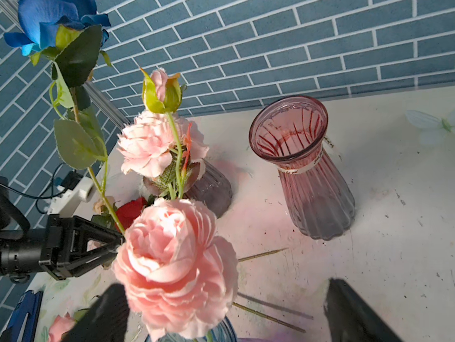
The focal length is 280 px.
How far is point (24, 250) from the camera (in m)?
0.360
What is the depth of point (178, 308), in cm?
14.9
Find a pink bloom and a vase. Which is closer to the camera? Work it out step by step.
Pink bloom: at (145, 143), depth ≈ 21.6 cm
Vase: at (308, 198), depth ≈ 39.4 cm
Compare the depths: 21.6 < 39.4
Closer to the camera: pink bloom
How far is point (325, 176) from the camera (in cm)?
37.8
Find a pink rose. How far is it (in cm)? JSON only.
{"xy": [175, 264], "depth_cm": 14.9}
